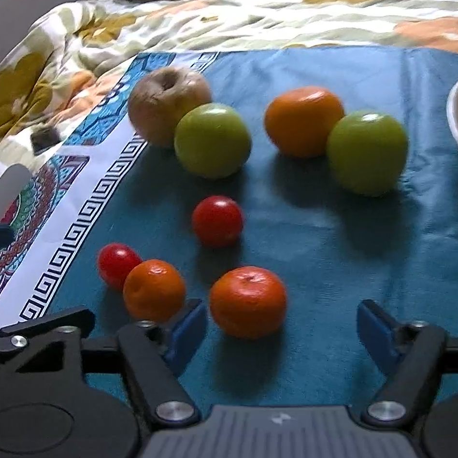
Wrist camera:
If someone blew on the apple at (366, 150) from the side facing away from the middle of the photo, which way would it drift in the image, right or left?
left
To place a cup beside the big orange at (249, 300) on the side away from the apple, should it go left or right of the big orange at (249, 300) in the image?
left
